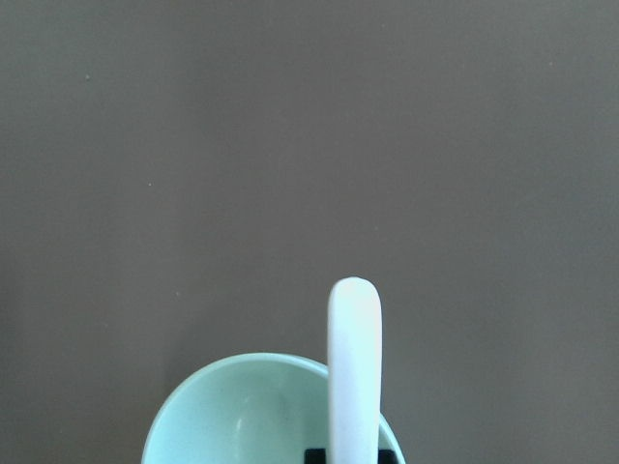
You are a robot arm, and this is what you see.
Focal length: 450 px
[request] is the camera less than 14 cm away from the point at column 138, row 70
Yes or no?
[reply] No
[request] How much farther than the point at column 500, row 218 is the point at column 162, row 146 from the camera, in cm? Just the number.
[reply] 6
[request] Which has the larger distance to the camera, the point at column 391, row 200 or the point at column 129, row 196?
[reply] point at column 129, row 196
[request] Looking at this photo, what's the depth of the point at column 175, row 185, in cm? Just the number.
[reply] 29
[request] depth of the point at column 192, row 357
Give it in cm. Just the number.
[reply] 28
